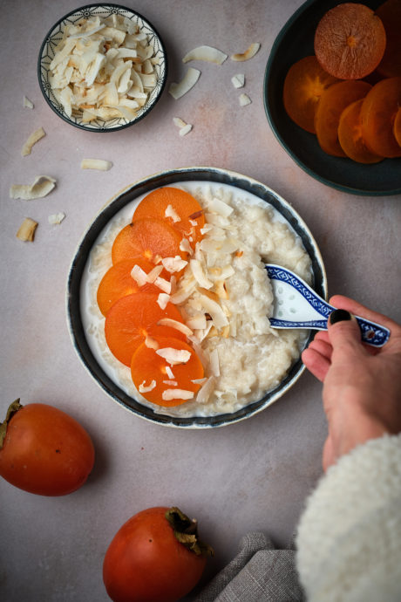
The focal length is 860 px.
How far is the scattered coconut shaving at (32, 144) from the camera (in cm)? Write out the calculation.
Endpoints: (43, 129), (21, 154)
Real size: about 2.6 cm
Size in pixels = sqrt((43 - 21)^2 + (154 - 129)^2) = 33 px
Distance = focal length * real size / size in pixels = 860 * 2.6 / 33 = 67.8 cm
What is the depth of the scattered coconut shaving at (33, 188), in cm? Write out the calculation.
Endpoints: (10, 197), (56, 181)
Real size: about 3.8 cm
Size in pixels = sqrt((56 - 10)^2 + (197 - 181)^2) = 49 px
Distance = focal length * real size / size in pixels = 860 * 3.8 / 49 = 66.7 cm
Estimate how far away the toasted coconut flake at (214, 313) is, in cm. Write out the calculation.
Endpoints: (201, 294), (223, 327)
Real size: about 2.8 cm
Size in pixels = sqrt((223 - 201)^2 + (327 - 294)^2) = 40 px
Distance = focal length * real size / size in pixels = 860 * 2.8 / 40 = 60.2 cm
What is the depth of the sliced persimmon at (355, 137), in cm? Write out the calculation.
Endpoints: (352, 103), (371, 164)
Real size: about 4.5 cm
Size in pixels = sqrt((371 - 352)^2 + (164 - 103)^2) = 64 px
Distance = focal length * real size / size in pixels = 860 * 4.5 / 64 = 60.5 cm
